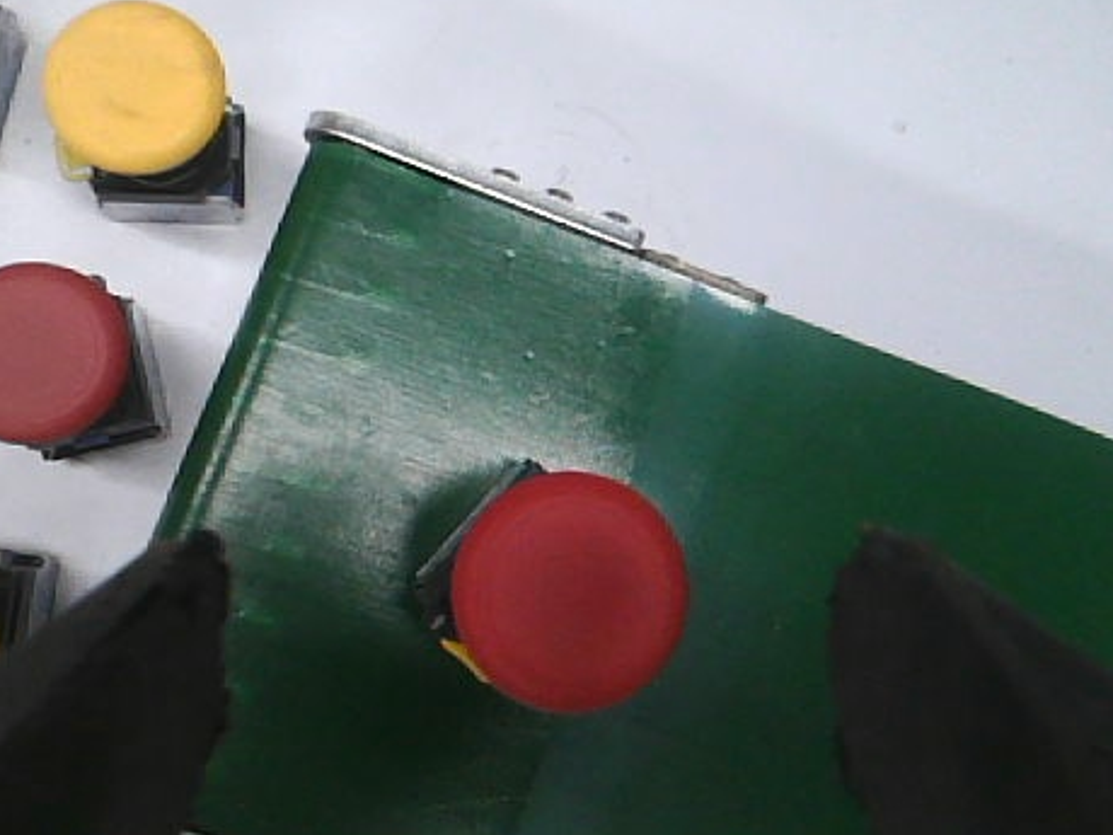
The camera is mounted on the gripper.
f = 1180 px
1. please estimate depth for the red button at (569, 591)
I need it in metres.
Estimated at 0.189 metres.
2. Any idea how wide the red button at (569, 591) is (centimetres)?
About 3.9 centimetres.
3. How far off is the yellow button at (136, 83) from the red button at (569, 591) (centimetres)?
About 14.7 centimetres, straight-line.
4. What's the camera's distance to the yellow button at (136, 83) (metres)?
0.255 metres or so.
